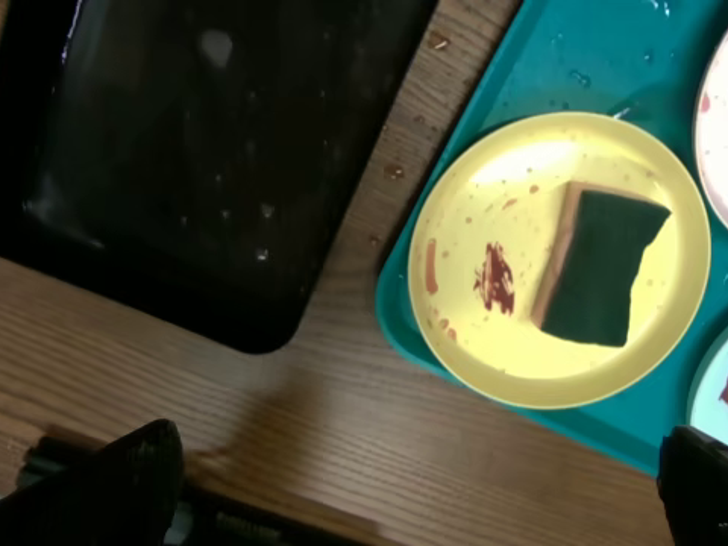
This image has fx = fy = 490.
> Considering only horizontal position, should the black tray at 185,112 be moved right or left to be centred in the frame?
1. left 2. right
2
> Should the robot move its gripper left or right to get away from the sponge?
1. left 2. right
1
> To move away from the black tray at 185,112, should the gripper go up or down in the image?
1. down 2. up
1
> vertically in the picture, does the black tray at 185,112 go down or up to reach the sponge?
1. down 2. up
1
